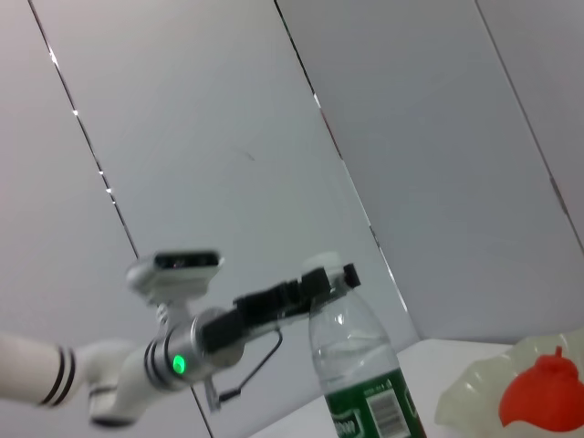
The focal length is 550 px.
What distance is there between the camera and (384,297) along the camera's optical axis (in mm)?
1019

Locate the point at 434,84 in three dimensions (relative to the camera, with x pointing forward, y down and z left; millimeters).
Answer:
(766, -187, -188)

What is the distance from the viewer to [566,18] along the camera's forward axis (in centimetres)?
58.2

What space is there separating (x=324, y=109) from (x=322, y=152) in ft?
0.264

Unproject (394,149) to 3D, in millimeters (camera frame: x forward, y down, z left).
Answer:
(887, -114, -155)

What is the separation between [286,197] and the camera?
977 millimetres

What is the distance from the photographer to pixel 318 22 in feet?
3.070

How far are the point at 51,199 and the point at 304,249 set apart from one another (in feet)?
1.365

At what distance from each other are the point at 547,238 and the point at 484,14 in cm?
28.6

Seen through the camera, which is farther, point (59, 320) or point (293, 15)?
point (293, 15)

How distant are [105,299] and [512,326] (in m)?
0.611

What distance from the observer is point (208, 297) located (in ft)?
2.992

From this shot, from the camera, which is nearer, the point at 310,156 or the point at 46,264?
the point at 46,264

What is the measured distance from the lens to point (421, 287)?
0.964 m

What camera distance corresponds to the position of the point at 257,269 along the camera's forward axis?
94.6 centimetres

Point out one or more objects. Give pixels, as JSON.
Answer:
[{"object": "bottle", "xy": [351, 365]}]

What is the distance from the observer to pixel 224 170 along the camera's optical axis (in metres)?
0.945

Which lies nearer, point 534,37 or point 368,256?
point 534,37
